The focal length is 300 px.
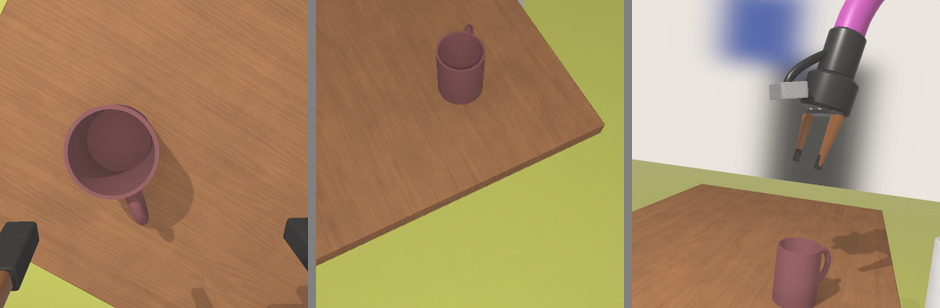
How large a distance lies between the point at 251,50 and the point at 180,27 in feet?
0.225

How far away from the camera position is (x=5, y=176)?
298 mm

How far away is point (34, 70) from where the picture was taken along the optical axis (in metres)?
0.284

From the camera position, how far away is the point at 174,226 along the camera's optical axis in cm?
31.5

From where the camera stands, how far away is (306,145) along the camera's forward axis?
1.010ft

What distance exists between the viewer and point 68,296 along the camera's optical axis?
1.076 meters

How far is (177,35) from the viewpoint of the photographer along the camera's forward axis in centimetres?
28.5

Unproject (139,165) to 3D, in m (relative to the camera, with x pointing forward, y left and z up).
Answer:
(0.293, 0.014, -0.011)

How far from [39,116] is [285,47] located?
241 mm

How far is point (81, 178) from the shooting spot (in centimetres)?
22.4

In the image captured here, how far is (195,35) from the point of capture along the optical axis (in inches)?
11.26

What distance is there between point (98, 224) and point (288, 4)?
0.275 m

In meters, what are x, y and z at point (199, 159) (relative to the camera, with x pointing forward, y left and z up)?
(0.305, -0.045, -0.006)

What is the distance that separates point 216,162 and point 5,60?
0.742 feet

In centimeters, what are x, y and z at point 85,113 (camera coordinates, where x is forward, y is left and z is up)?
(20.8, 4.7, 2.8)

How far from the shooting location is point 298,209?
31.8cm
